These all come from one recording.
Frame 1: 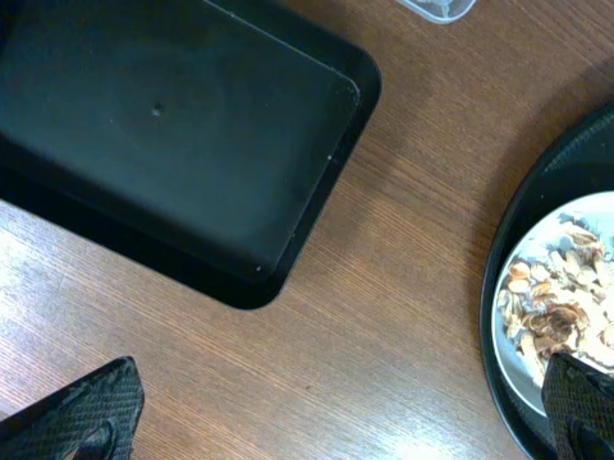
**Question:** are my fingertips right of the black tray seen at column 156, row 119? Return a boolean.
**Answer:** true

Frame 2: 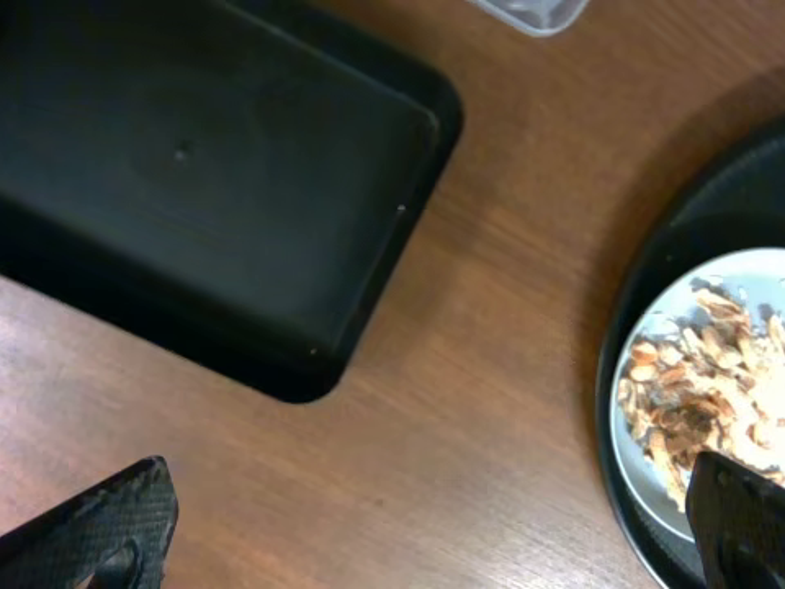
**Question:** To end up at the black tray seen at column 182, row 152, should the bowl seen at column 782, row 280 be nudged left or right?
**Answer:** left

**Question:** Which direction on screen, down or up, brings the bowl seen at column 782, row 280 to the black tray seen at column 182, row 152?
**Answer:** up

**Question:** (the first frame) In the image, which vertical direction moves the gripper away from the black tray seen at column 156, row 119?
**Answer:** down

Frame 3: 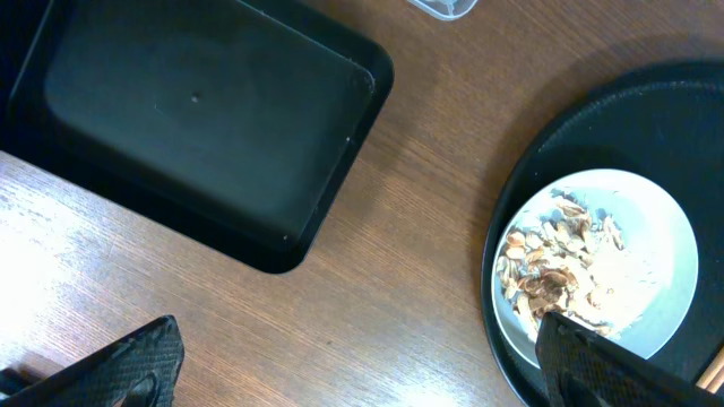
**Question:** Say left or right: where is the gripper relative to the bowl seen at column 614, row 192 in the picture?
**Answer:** left

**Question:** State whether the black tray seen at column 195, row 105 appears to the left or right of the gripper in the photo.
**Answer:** left

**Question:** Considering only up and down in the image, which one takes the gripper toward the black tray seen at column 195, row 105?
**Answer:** up

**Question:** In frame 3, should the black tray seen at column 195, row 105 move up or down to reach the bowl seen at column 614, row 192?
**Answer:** down

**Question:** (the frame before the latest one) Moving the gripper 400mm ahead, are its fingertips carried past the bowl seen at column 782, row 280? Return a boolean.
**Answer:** true

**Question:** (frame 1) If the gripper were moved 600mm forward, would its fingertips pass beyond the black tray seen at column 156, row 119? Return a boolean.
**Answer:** true

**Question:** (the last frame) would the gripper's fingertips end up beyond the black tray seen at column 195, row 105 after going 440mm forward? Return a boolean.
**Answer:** true

